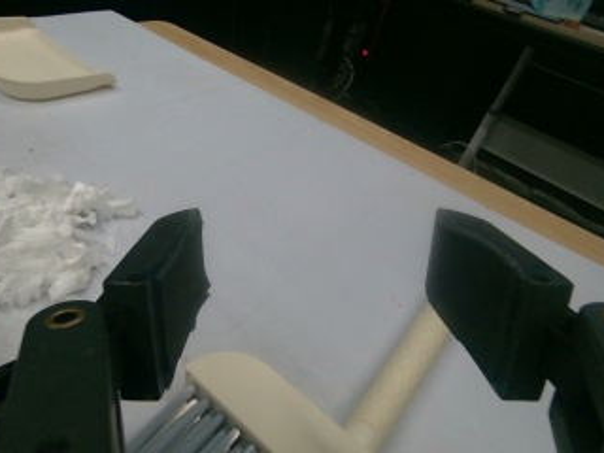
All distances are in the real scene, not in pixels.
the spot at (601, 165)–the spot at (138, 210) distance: 1.614 metres
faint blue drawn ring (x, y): No faint blue drawn ring in this image
